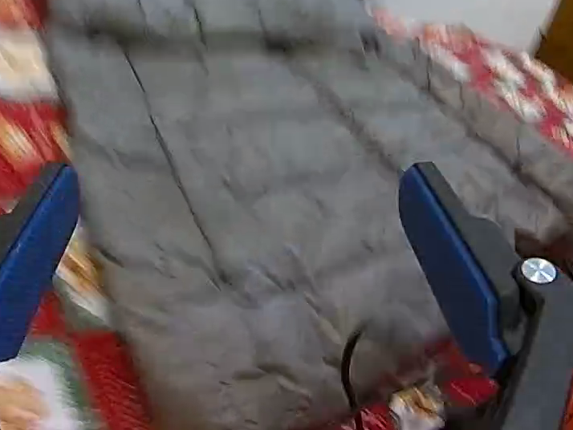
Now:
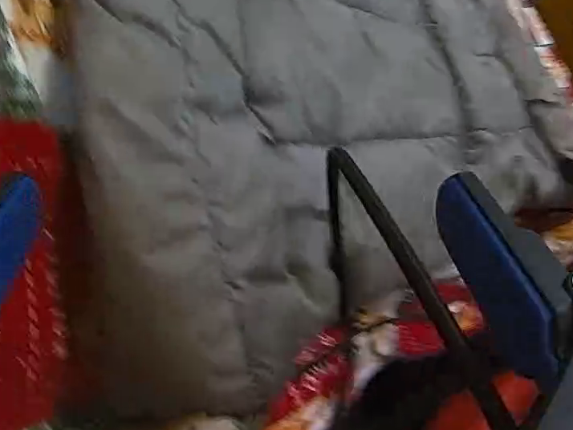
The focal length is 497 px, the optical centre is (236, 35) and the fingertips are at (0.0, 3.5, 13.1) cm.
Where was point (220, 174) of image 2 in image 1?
[205, 330]
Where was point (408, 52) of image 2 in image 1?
[359, 196]
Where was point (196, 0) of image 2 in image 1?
[170, 240]
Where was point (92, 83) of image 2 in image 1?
[119, 303]
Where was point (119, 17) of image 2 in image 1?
[124, 264]
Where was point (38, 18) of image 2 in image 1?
[86, 276]
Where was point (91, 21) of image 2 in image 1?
[111, 272]
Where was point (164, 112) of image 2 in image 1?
[162, 307]
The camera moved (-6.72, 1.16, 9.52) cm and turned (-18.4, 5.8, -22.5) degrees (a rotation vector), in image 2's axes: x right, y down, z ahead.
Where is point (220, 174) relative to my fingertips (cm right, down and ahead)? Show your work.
Same point in image 1: (205, 330)
Lens distortion: too large to triangulate
Depth by eye ≈ 12.8 cm
Right of the camera = (x - centre x) * depth / focal length = (220 - 236) * 12.8 / 497 = -0.4 cm
Down from the camera = (y - centre y) * depth / focal length = (174 - 35) * 12.8 / 497 = 3.6 cm
Offset = (right, down, depth) - fingertips = (-0.4, 3.6, 12.8) - (0.0, 3.5, 13.1) = (-0.4, 0.1, -0.3) cm
Would the fingertips close on that exact spot? yes
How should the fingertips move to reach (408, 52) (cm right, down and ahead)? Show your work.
Same point in image 1: (359, 196)
Lens distortion: noticeable, but triangulation still works here
Without the rotation = (359, 196) rotated by (18.4, -5.8, 22.5) degrees = (266, 56)
Shift in x = 266 - 408 = -142 px
Pixels from centre = 266 - 236 = 30 px
Depth = (focal length * move right - pixels from centre * move ahead) / shift = (497 * (-6.72) - 30 * 9.52) / (-142) = (-3339.84 - 285.6) / (-142) = -3625.44 / (-142) = 25.5 cm
Right of the camera ≈ 9.3 cm
Down from the camera ≈ 0.9 cm
Offset = (right, down, depth) - fingertips = (9.3, 0.9, 25.5) - (0.0, 3.5, 13.1) = (9.3, -2.6, 12.4) cm
Would the fingertips close on that exact spot? no
